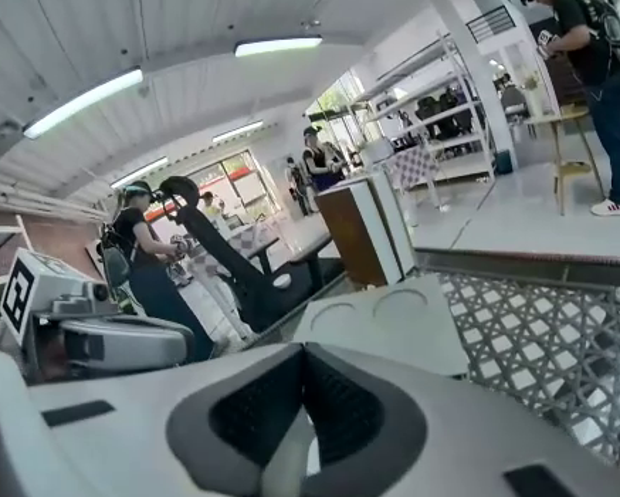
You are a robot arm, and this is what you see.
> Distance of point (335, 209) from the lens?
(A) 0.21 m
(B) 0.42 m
B
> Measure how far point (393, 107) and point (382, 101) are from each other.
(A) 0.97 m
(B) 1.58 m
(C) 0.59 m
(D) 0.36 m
D
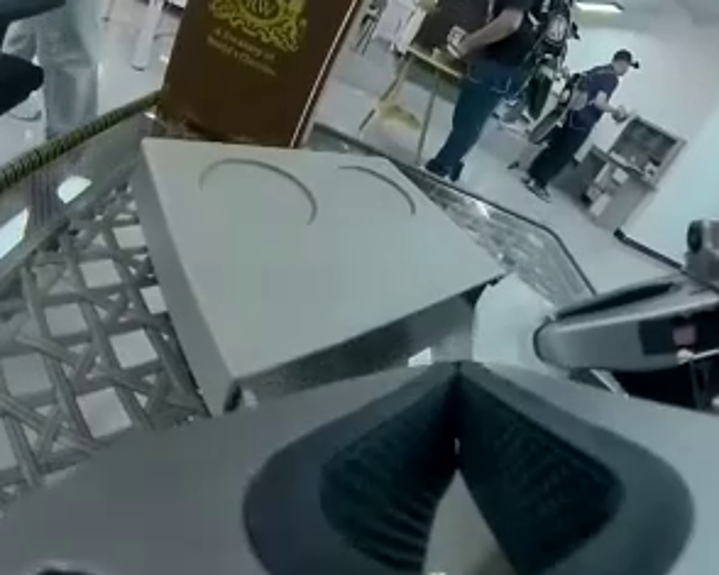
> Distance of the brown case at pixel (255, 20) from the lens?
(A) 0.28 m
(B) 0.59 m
A
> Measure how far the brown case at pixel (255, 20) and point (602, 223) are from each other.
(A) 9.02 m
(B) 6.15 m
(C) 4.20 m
C
